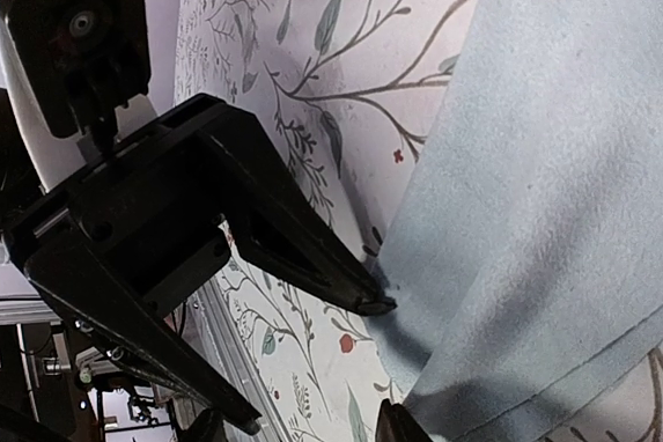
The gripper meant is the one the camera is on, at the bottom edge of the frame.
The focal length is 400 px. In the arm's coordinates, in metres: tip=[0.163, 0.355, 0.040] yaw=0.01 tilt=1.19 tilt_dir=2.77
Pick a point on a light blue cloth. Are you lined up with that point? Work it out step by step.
Light blue cloth: at (522, 259)
Spot straight below the gripper: (302, 424)
Offset right in the picture ≈ 0.037 m
Offset up in the picture ≈ 0.047 m
Picture right, in the arm's axes = (cos(yaw), sin(yaw)) = (cos(0.01), sin(0.01)) = (1.000, 0.010)
Picture up, in the arm's axes = (-sin(yaw), cos(yaw)) = (-0.010, 1.000)
Move = offset right × picture right + offset up × picture up = 0.037 × (1.000, 0.010) + 0.047 × (-0.010, 1.000) = (0.037, 0.047) m
New position = tip + move = (0.163, 0.355) + (0.037, 0.047) = (0.200, 0.402) m
Distance to move = √(0.037² + 0.047²) = 0.060 m
Lined up (within 0.02 m)? 0.060 ≥ 0.02, so no
